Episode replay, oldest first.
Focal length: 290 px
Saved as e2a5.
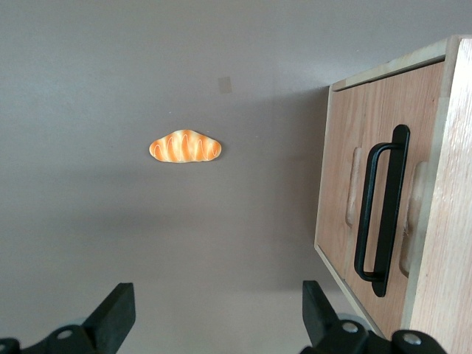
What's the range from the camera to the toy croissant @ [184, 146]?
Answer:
~21.2 inches
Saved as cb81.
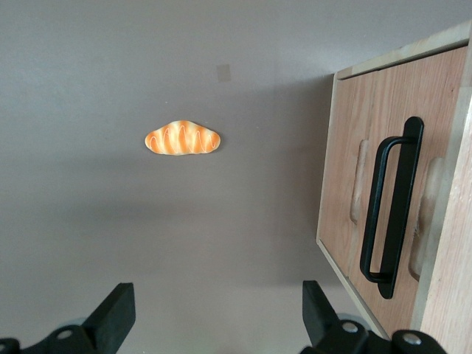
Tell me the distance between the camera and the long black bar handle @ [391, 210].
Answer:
~12.8 inches
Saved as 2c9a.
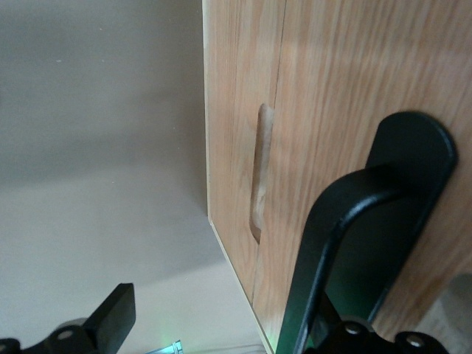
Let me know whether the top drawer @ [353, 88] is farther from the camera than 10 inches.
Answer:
no
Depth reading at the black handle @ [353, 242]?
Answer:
~5.1 inches
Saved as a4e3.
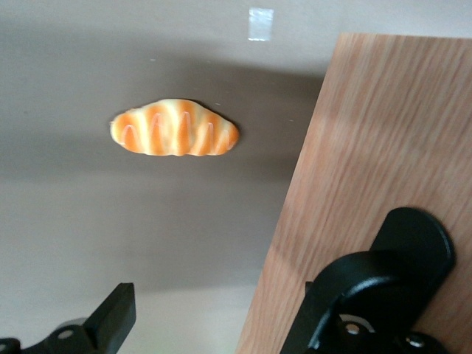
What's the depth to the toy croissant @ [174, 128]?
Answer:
~11.6 inches
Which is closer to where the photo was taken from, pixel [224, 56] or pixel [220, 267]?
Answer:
pixel [224, 56]
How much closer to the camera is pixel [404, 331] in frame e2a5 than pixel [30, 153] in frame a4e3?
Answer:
8.0 inches
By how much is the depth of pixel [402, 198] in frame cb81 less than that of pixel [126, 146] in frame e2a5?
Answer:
10.5 inches
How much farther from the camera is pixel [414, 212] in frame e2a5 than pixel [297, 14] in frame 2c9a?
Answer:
6.0 inches
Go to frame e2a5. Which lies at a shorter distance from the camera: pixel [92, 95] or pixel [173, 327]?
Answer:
pixel [92, 95]
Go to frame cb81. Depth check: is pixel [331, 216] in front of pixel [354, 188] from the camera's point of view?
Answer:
no
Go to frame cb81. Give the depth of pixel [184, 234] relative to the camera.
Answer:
~23.3 inches
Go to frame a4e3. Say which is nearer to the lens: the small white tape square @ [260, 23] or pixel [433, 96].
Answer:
pixel [433, 96]
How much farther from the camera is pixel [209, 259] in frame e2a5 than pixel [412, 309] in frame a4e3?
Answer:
20.0 inches
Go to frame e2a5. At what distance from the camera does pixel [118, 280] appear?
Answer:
~24.6 inches
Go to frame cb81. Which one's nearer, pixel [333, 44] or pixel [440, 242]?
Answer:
pixel [440, 242]
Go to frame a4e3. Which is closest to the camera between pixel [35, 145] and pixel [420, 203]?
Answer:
pixel [420, 203]
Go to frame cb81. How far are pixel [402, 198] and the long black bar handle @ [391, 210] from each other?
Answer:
~1.0 inches
